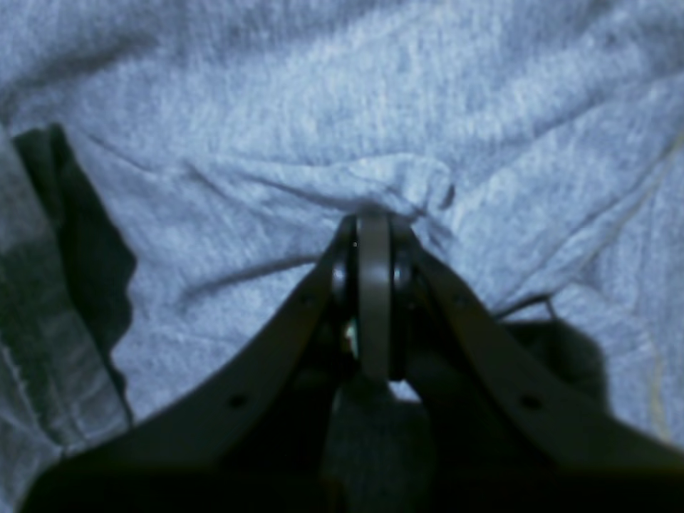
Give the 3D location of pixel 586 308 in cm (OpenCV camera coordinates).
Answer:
(7.0, 1.5, 10.4)

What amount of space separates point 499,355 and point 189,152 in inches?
4.05

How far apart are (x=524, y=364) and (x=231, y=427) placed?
4.7 cm

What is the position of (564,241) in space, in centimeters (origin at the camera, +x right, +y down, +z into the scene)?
(6.4, -0.4, 10.7)

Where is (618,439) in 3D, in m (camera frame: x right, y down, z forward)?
(0.037, 0.025, 0.048)

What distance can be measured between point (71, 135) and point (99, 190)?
0.018m

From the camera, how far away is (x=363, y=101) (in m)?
0.113

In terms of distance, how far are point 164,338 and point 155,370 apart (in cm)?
1.0

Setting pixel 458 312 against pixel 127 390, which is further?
pixel 127 390

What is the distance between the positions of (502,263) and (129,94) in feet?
0.386

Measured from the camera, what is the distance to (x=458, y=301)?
8.0 centimetres

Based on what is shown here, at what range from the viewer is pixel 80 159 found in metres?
0.128

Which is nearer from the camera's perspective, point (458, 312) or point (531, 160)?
point (458, 312)

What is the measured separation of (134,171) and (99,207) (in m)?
0.018

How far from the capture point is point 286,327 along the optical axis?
7.7 cm

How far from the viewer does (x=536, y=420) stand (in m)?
0.052

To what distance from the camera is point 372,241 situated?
0.094 m

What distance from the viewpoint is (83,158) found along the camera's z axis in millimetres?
127

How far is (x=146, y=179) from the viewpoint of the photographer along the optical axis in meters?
0.122

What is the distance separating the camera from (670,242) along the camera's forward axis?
110mm
